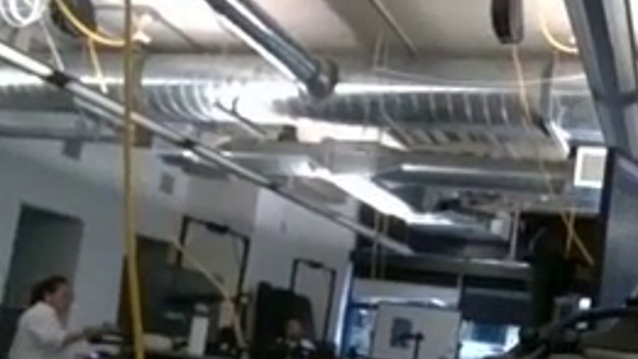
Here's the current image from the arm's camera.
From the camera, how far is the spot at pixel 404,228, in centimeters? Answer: roughly 582.2 cm
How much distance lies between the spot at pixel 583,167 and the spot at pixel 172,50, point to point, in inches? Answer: roughly 108.3 in
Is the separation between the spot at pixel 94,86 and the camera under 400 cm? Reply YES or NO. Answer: NO
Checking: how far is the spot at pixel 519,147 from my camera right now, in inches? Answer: roughly 198.4 in
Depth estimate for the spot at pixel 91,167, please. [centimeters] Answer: roughly 656.4 cm
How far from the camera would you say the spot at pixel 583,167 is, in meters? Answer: roughly 5.044 m
